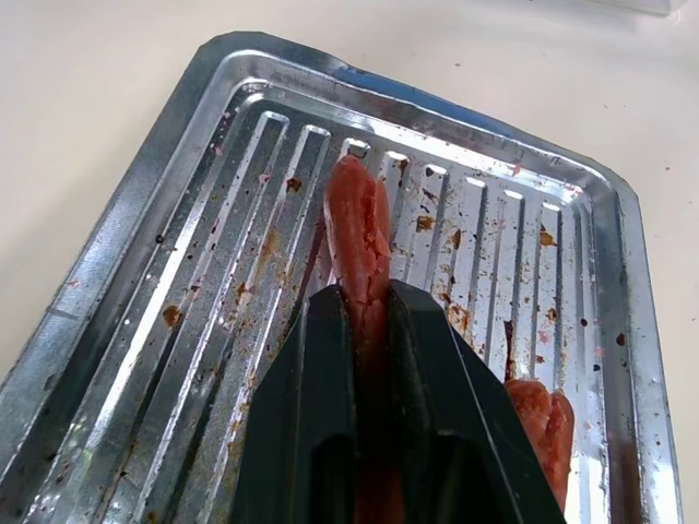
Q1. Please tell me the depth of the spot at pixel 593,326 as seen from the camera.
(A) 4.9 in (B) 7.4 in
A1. A

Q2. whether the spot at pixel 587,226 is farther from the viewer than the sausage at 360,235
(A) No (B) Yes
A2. B

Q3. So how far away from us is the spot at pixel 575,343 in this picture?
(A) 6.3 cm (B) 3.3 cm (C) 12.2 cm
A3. C

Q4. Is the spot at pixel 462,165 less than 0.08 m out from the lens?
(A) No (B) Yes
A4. A

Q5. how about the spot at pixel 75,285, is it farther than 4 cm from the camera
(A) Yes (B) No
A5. A

